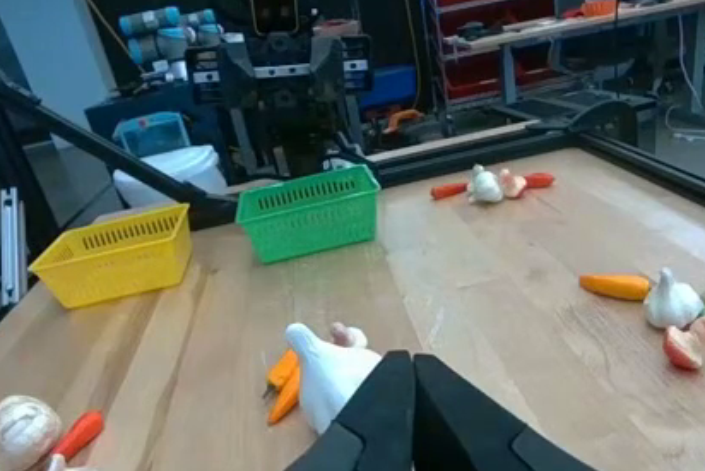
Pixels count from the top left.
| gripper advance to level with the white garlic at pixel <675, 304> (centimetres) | 23 |
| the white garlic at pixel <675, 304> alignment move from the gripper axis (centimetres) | right 19, down 8 |
